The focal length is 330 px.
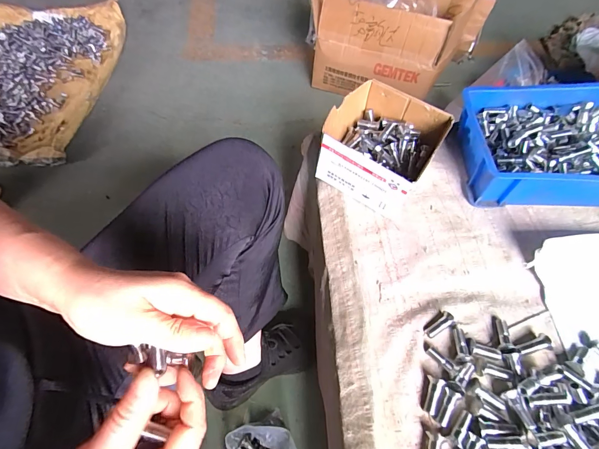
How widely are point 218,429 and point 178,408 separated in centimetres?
39.7

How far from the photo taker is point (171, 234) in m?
0.374

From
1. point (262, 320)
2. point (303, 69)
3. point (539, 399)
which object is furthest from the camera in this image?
point (303, 69)

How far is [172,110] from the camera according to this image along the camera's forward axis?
1017 millimetres

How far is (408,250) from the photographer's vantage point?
437 millimetres

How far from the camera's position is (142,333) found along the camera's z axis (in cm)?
21.7

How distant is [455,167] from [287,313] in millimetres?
413

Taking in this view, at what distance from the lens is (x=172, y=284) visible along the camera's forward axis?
0.754 ft

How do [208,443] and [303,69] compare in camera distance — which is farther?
[303,69]

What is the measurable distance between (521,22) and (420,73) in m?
0.823

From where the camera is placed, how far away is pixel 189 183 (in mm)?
382

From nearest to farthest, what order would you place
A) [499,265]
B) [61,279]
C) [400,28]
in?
[61,279] < [499,265] < [400,28]

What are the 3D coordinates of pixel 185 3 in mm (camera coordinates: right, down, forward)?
(-473, -919, 1384)

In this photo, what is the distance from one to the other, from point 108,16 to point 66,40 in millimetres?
168

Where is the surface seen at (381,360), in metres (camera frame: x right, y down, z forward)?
(0.088, 0.147, 0.358)

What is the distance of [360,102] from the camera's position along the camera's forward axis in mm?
502

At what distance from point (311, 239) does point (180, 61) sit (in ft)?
2.989

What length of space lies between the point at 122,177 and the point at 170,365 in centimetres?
74.8

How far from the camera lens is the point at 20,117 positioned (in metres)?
0.954

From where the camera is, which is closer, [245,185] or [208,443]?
[245,185]

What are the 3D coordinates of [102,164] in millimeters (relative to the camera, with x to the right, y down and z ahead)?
(-520, -160, 882)

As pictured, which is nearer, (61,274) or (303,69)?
(61,274)

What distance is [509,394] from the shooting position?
0.340 metres
